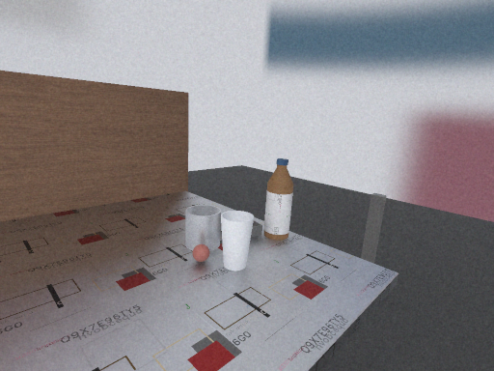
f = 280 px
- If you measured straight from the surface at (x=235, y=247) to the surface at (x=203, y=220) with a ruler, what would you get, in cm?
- 11.4 cm.
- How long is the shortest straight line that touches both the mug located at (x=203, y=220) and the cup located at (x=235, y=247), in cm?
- 5.0 cm.
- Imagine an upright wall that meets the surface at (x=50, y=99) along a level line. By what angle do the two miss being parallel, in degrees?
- 0 deg.
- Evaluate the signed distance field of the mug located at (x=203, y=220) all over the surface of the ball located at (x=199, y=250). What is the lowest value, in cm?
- 2.2 cm.
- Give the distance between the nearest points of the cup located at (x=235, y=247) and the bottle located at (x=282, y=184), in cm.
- 13.4 cm.
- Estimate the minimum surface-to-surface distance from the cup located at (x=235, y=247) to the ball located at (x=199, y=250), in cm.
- 3.1 cm.
